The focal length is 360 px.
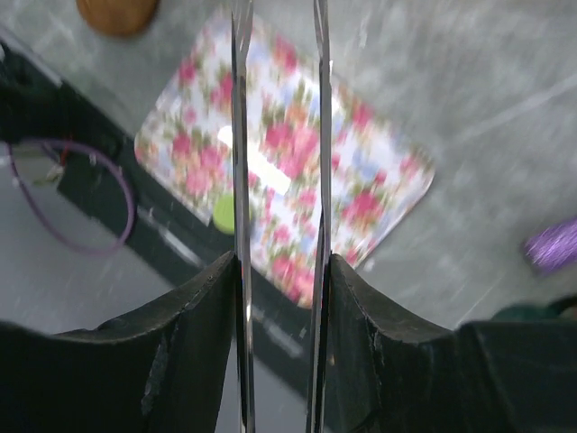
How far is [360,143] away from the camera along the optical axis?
38.2 centimetres

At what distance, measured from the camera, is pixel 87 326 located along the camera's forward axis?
0.506 meters

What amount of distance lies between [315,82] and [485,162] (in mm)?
196

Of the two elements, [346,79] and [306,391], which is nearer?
[346,79]

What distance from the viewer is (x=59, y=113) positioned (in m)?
0.437

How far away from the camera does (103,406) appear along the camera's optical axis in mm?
52

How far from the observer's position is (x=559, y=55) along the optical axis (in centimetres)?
33.2

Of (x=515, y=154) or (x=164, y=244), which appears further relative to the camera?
(x=164, y=244)

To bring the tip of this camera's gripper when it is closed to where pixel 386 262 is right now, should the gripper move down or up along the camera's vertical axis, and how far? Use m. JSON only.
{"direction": "down", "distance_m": 0.036}

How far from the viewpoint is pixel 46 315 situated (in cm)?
52.0

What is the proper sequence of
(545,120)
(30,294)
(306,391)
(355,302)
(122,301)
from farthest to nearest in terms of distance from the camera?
(30,294), (122,301), (306,391), (545,120), (355,302)

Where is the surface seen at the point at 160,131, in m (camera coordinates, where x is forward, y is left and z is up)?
(0.433, 0.166, 0.102)

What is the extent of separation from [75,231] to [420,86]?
47.4 centimetres

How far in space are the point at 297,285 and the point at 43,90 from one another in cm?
39.4

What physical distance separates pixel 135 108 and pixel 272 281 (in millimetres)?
274

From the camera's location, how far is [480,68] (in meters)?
0.349

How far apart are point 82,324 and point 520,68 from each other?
0.629 m

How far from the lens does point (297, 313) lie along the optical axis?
0.432 m

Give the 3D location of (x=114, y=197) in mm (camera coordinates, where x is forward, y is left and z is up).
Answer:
(460, 235, 23)

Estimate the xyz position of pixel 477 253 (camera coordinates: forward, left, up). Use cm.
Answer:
(37.7, -19.5, -4.2)

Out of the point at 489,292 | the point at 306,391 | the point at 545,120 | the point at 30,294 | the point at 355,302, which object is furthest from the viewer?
the point at 30,294

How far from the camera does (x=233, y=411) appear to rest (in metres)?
0.473

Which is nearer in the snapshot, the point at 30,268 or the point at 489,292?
the point at 489,292

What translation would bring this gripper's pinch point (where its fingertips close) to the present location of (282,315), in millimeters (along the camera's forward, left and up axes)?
(287, 10, -105)

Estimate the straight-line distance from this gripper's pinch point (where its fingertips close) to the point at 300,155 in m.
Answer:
0.263

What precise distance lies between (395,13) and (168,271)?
0.400m

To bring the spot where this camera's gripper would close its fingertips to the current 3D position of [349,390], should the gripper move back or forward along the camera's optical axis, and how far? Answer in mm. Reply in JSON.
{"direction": "back", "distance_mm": 65}
